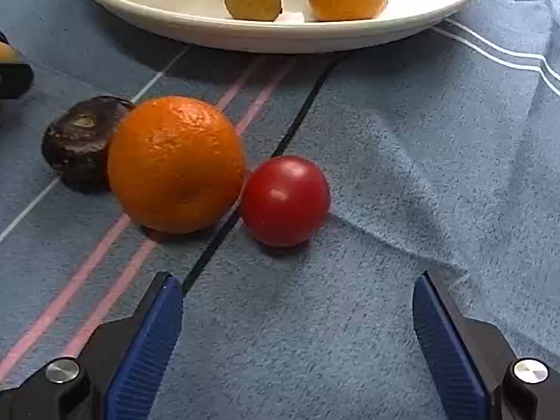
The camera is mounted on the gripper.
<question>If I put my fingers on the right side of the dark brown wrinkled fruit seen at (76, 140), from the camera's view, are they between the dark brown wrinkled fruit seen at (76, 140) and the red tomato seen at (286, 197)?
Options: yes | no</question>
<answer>yes</answer>
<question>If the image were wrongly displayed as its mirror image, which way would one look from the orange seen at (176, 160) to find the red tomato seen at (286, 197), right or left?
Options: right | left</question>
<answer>left</answer>
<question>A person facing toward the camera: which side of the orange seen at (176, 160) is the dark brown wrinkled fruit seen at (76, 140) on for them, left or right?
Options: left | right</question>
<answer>right</answer>
